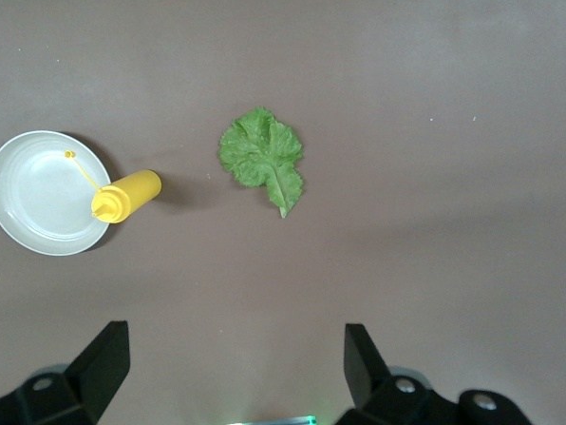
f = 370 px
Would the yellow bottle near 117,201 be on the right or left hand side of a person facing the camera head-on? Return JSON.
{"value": "right"}
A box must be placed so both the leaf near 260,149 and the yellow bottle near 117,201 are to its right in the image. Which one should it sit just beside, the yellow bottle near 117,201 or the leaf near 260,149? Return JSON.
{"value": "the yellow bottle"}
